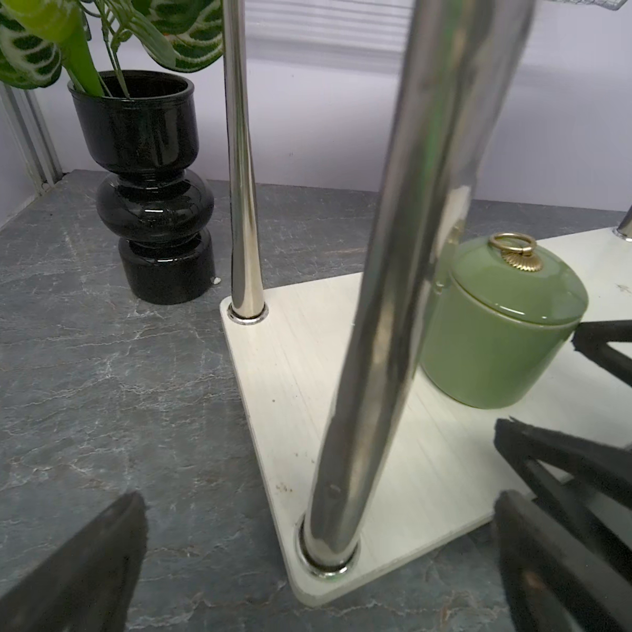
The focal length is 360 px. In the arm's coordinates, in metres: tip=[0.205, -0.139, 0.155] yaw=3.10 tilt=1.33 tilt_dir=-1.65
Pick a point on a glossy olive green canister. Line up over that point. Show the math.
Glossy olive green canister: at (512, 299)
Where the gripper would land: (290, 596)
Gap right in the image ≈ 0.103 m
Gap up in the image ≈ 0.100 m
Image right, in the arm's axes = (cos(yaw), sin(yaw)) = (cos(3.10), sin(3.10)) = (-0.999, 0.042)
Image up, in the arm's axes = (-sin(yaw), cos(yaw)) = (-0.042, -0.999)
Move = gap right × image right + gap up × image up = 0.103 × (-0.999, 0.042) + 0.100 × (-0.042, -0.999) = (-0.107, -0.096) m
Goal = tip + move = (0.205, -0.139) + (-0.107, -0.096) = (0.098, -0.235) m
Length of the move = √((-0.107)² + (-0.096)²) = 0.144 m
Lined up already (within 0.02 m)? 0.144 ≥ 0.02, so no
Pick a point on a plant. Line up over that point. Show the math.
Plant: at (35, 53)
Where the gripper would land: (290, 596)
Gap right in the image ≈ -0.155 m
Gap up in the image ≈ 0.191 m
Image right, in the arm's axes = (cos(yaw), sin(yaw)) = (cos(3.10), sin(3.10)) = (-0.999, 0.042)
Image up, in the arm's axes = (-sin(yaw), cos(yaw)) = (-0.042, -0.999)
Move = gap right × image right + gap up × image up = -0.155 × (-0.999, 0.042) + 0.191 × (-0.042, -0.999) = (0.147, -0.197) m
Goal = tip + move = (0.205, -0.139) + (0.147, -0.197) = (0.352, -0.336) m
Length of the move = √(0.147² + (-0.197)²) = 0.246 m
Lined up already (within 0.02 m)? 0.246 ≥ 0.02, so no
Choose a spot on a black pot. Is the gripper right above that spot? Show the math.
Black pot: at (154, 198)
Where the gripper would land: (290, 596)
Gap right in the image ≈ -0.131 m
Gap up in the image ≈ 0.255 m
Image right, in the arm's axes = (cos(yaw), sin(yaw)) = (cos(3.10), sin(3.10)) = (-0.999, 0.042)
Image up, in the arm's axes = (-sin(yaw), cos(yaw)) = (-0.042, -0.999)
Move = gap right × image right + gap up × image up = -0.131 × (-0.999, 0.042) + 0.255 × (-0.042, -0.999) = (0.120, -0.260) m
Goal = tip + move = (0.205, -0.139) + (0.120, -0.260) = (0.325, -0.399) m
Length of the move = √(0.120² + (-0.260)²) = 0.286 m
Lined up (within 0.02 m)? 0.286 ≥ 0.02, so no
